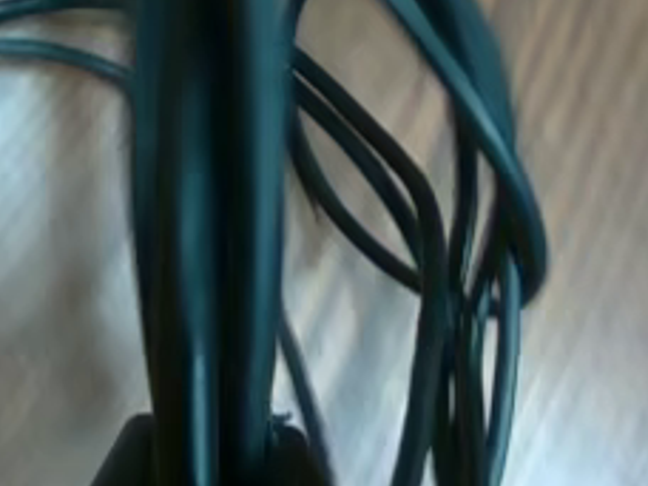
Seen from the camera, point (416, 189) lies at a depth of 244 mm.
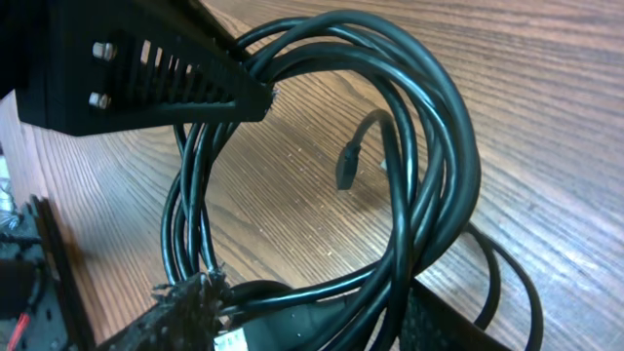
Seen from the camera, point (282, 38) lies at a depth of 119 mm.
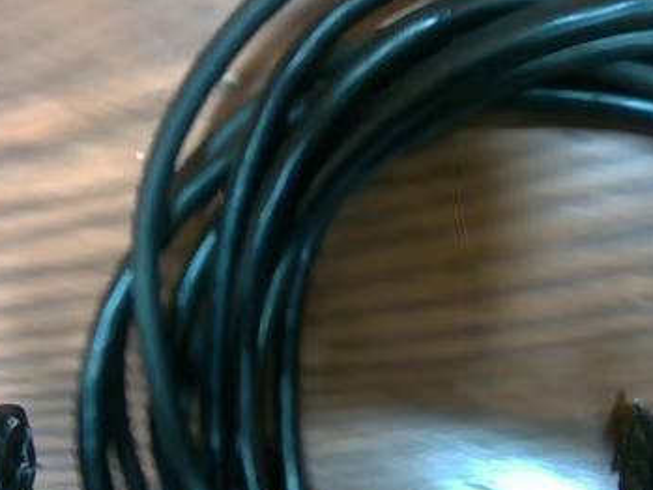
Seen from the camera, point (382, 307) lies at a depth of 102 mm.
